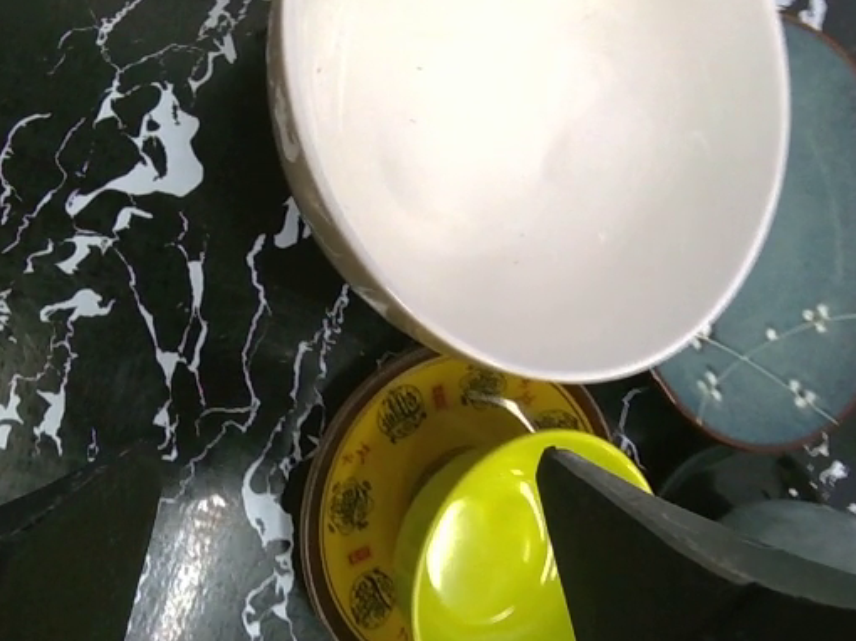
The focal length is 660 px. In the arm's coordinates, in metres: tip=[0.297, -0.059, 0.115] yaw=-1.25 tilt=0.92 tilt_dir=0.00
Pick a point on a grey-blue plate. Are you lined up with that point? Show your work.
Grey-blue plate: pixel (771, 376)
Going straight down, the gripper lands at: (246, 426)
Offset right in the image ≈ 0.272 m
Offset up in the image ≈ 0.022 m
Image right, in the arm's axes = (cos(yaw), sin(yaw)) = (cos(-1.25), sin(-1.25)) = (0.315, -0.949)
Image up, in the arm's axes = (-sin(yaw), cos(yaw)) = (0.949, 0.315)
Move = offset right * image right + offset up * image up = 0.272 * (0.315, -0.949) + 0.022 * (0.949, 0.315) = (0.107, -0.251) m
Goal = tip + move = (0.297, -0.059) + (0.107, -0.251) = (0.404, -0.310) m
Length of the move = sqrt(0.107^2 + (-0.251)^2) = 0.273 m
Lined up (within 0.02 m)? 0.273 >= 0.02, so no
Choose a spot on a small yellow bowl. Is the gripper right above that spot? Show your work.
Small yellow bowl: pixel (490, 625)
Going straight down, the gripper lands at: (246, 426)
Offset right in the image ≈ 0.101 m
Offset up in the image ≈ -0.084 m
Image right, in the arm's axes = (cos(yaw), sin(yaw)) = (cos(-1.25), sin(-1.25)) = (0.315, -0.949)
Image up, in the arm's axes = (-sin(yaw), cos(yaw)) = (0.949, 0.315)
Move = offset right * image right + offset up * image up = 0.101 * (0.315, -0.949) + (-0.084) * (0.949, 0.315) = (-0.048, -0.122) m
Goal = tip + move = (0.297, -0.059) + (-0.048, -0.122) = (0.249, -0.181) m
Length of the move = sqrt((-0.048)^2 + (-0.122)^2) = 0.131 m
Lined up (within 0.02 m)? 0.131 >= 0.02, so no
